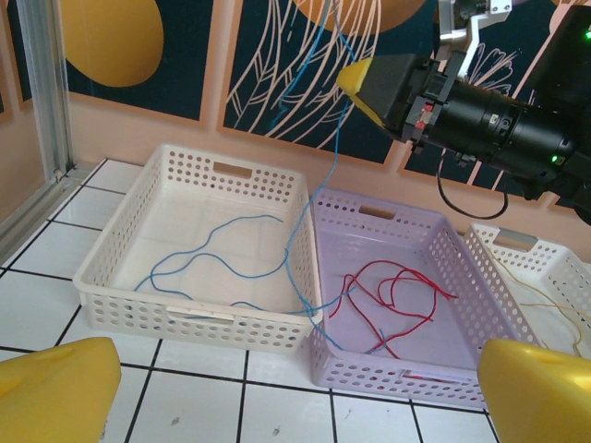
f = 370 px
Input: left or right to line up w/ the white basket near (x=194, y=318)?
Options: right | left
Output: left
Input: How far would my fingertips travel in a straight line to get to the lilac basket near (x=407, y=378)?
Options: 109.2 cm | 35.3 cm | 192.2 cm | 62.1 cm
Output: 35.3 cm
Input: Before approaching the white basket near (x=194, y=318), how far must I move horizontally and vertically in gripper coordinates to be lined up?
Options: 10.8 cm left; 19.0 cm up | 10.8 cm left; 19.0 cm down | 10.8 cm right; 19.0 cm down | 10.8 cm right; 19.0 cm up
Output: 10.8 cm left; 19.0 cm down
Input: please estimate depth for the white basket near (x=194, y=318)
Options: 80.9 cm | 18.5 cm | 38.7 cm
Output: 38.7 cm
